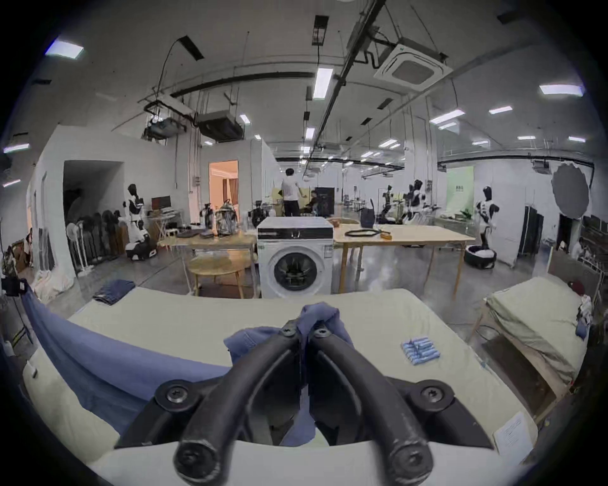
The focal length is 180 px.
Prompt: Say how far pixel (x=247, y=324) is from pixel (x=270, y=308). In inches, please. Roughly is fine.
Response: 6

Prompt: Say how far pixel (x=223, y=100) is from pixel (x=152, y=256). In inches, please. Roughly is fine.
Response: 257

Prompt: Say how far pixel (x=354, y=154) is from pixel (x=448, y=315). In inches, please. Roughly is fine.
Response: 315

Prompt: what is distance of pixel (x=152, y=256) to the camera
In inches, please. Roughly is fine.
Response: 117

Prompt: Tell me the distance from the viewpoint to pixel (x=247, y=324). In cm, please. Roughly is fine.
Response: 70

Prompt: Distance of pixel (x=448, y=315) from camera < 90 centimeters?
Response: no

